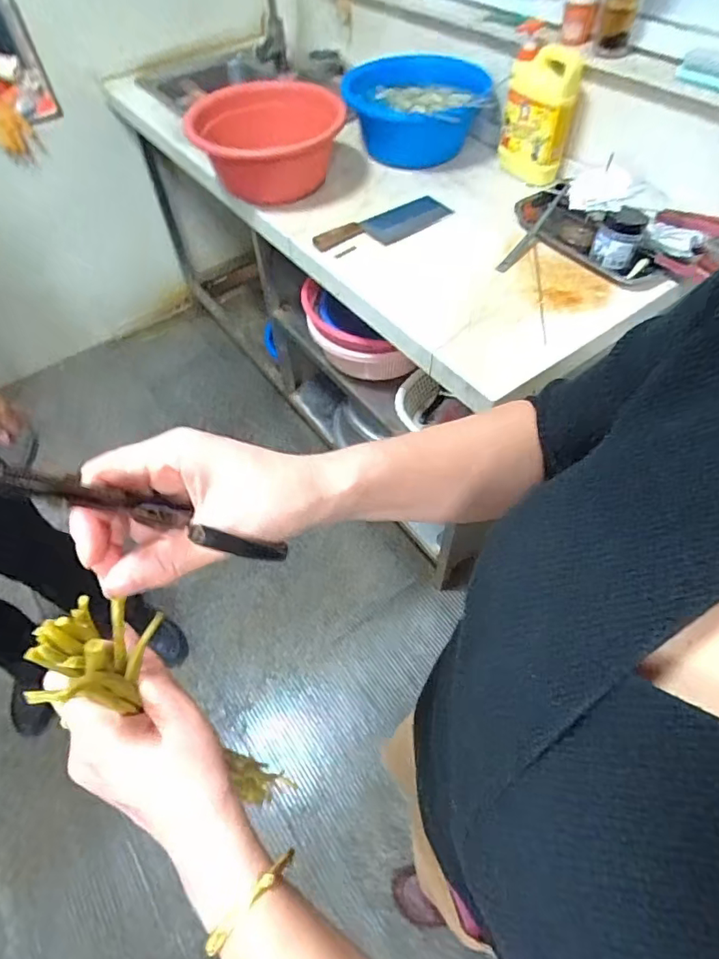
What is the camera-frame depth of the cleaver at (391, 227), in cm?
103.7
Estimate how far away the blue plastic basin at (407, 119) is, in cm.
117.4
